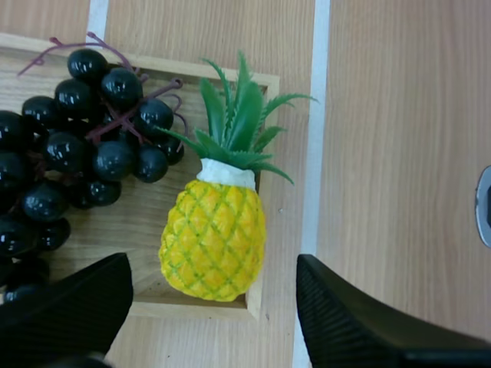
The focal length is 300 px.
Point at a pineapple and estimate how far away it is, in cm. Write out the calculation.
Location: (213, 235)
Opposite edges: (200, 297), (247, 67)
Size in pixels = √((247 - 200)² + (297 - 67)²) = 235 px
Real size ≈ 12.0 cm
Depth = focal length · real size / size in pixels = 300 · 12.0 / 235 = 15.3 cm
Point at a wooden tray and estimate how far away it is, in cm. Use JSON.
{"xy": [128, 226], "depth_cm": 19.3}
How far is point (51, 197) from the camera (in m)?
0.141
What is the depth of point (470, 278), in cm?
23.1
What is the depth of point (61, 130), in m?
0.157
